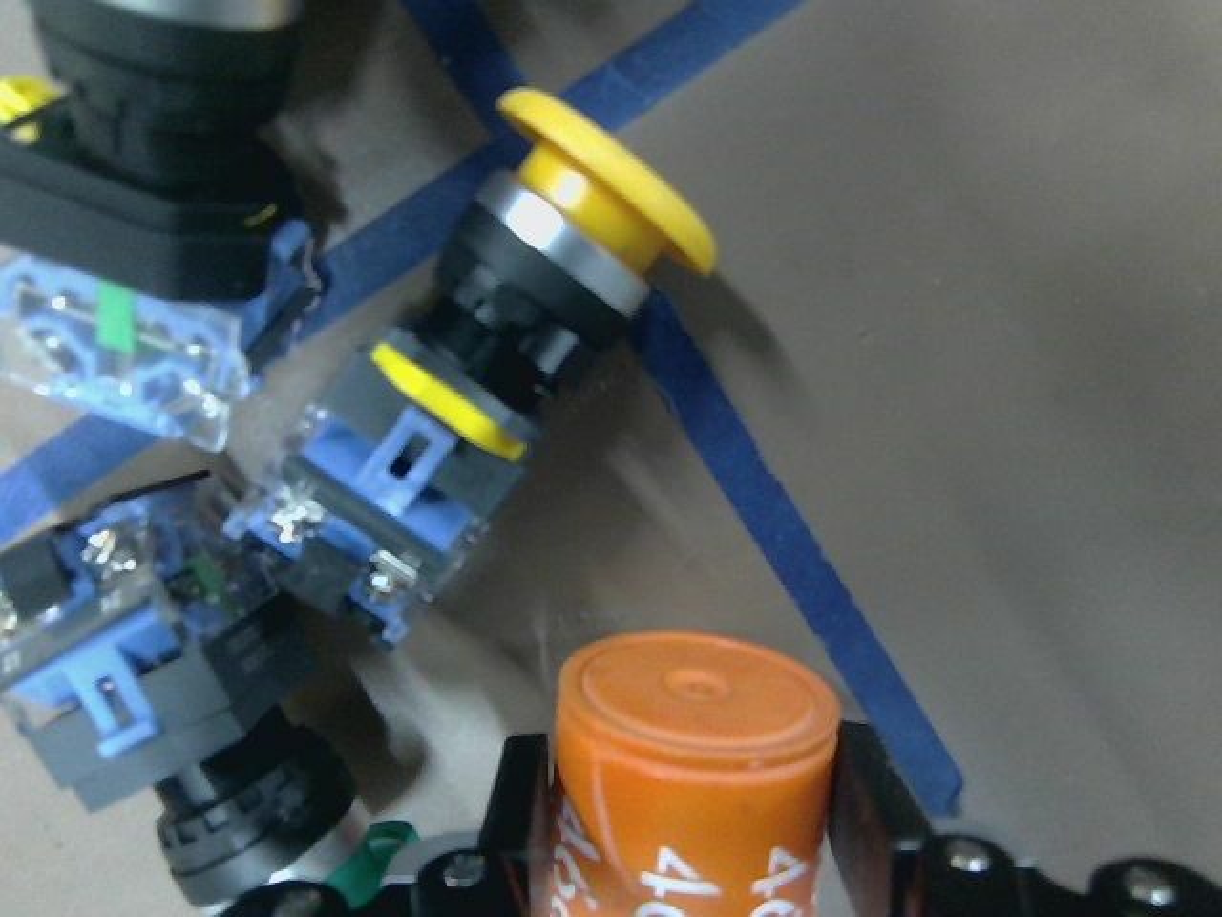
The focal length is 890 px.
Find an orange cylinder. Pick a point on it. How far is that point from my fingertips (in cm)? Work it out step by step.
Where the fingertips would meet: pixel (684, 779), depth ≈ 16.0 cm
Orange cylinder: pixel (694, 736), depth ≈ 12.4 cm
Forward = object depth − fingertip depth = 12.4 − 16.0 = -3.6 cm
Right of the fingertips ≈ -0.2 cm
Down from the fingertips ≈ -1.9 cm
Straight-line distance = √(forward² + right² + down²) = √((-3.6)² + (-0.2)² + (-1.9)²) = 4.1 cm
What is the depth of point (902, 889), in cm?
10.5
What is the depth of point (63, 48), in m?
0.10
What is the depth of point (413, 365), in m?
0.12
